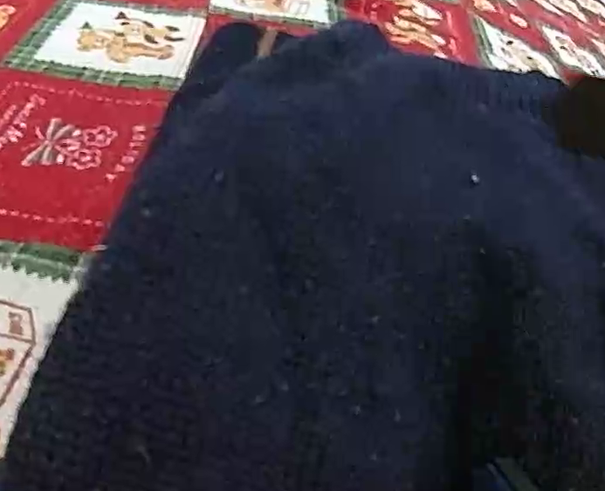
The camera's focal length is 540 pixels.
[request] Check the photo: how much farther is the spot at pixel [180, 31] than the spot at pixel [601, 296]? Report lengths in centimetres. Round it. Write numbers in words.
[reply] twelve centimetres
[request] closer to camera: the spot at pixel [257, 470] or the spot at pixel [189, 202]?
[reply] the spot at pixel [257, 470]
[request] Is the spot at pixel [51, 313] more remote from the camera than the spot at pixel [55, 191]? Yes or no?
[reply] no
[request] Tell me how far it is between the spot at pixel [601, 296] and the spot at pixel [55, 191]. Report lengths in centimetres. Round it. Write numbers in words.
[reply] seventeen centimetres
